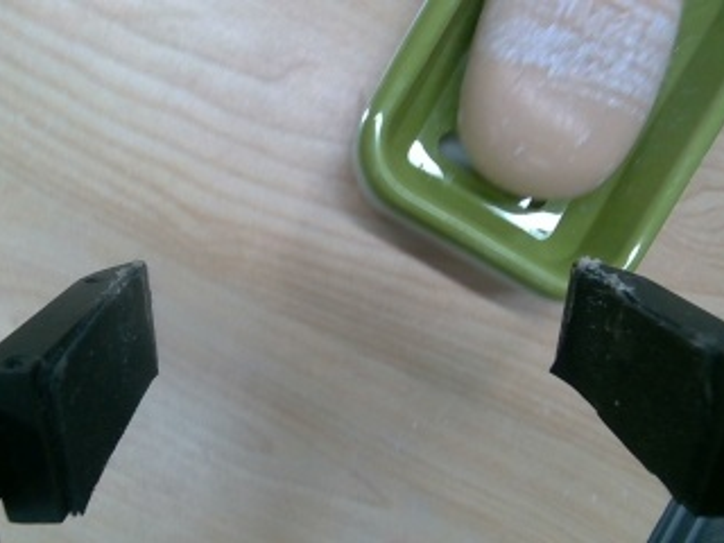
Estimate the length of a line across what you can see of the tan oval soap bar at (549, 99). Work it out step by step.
Actual span ≈ 5.4 cm
Edge pixels: (462, 99), (652, 99)
Span in the image = 652 - 462 = 190 px
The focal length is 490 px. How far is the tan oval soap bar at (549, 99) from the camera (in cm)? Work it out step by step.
Depth = focal length × actual span / span in the image = 490 × 5.4 / 190 = 13.9 cm
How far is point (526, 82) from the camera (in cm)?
13.6
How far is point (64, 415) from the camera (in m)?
0.062
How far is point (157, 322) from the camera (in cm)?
17.8
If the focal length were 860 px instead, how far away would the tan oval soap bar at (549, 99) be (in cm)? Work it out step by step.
Depth = focal length × actual span / span in the image = 860 × 5.4 / 190 = 24.4 cm
